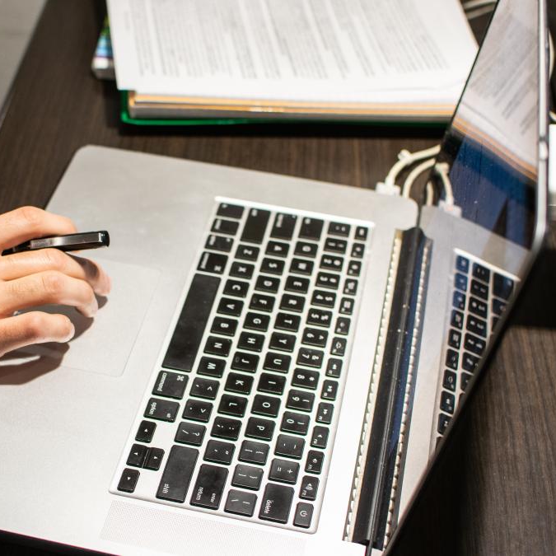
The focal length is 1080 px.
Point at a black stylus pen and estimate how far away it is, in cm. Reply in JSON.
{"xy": [45, 243], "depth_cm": 63.9}
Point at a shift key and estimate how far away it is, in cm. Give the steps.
Position in the image: (177, 474)
Opposite edges: (168, 499), (187, 447)
Apparent size = sqrt((187 - 168)**2 + (499 - 447)**2) = 55 px
Physical size ~ 3.0 cm
Depth = focal length * physical size / apparent size = 1080 * 3.0 / 55 = 58.9 cm
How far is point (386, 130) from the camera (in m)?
0.79
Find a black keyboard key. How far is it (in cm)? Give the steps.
Position in the image: (191, 323)
Opposite edges: (175, 369), (208, 276)
Apparent size = sqrt((208 - 175)**2 + (369 - 276)**2) = 99 px
Physical size ~ 5.9 cm
Depth = focal length * physical size / apparent size = 1080 * 5.9 / 99 = 64.4 cm
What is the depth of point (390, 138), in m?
0.78
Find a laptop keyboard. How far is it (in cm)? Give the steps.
Position in the image: (252, 371)
Opposite edges: (205, 511), (304, 212)
Apparent size = sqrt((304 - 205)**2 + (511 - 212)**2) = 315 px
Physical size ~ 18.1 cm
Depth = focal length * physical size / apparent size = 1080 * 18.1 / 315 = 62.1 cm
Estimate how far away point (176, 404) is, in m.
0.61
